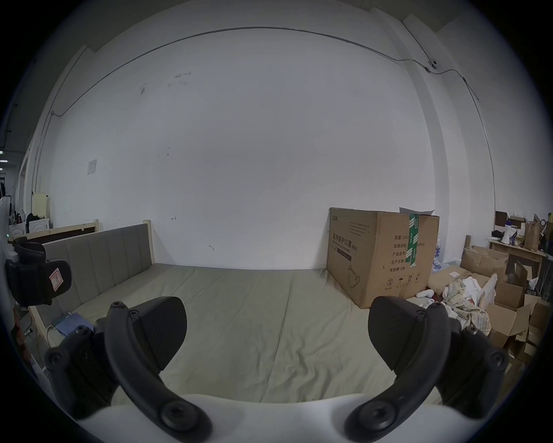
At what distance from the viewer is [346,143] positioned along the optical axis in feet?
3.89

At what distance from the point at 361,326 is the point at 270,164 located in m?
1.15

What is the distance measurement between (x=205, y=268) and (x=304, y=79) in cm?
185.3

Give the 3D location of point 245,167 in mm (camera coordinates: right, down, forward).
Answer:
(-231, -403, 1166)

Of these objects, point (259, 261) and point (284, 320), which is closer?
point (284, 320)

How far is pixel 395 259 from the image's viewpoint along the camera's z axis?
0.66 metres

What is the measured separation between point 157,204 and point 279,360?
137.4 centimetres

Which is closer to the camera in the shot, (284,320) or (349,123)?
(284,320)

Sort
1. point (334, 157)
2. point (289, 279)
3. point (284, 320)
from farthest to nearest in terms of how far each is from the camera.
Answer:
point (334, 157) > point (289, 279) > point (284, 320)

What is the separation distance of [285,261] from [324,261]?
318 mm

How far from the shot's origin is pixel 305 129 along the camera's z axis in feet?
3.81

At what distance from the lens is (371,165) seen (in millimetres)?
1213

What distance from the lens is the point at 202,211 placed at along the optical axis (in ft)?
3.86

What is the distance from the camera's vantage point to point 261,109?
1.12 m

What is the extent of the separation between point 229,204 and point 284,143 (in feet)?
2.04

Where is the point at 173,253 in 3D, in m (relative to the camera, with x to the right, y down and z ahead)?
(-0.868, 0.269, 1.186)

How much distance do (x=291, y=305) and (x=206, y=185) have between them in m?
1.01

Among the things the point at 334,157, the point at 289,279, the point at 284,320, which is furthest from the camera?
the point at 334,157

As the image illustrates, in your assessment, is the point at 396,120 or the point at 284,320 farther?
the point at 396,120

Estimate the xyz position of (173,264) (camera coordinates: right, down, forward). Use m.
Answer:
(-0.879, 0.363, 1.187)

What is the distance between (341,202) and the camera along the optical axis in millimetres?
1240

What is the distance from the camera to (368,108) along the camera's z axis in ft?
3.75

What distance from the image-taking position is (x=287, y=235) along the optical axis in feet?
4.07
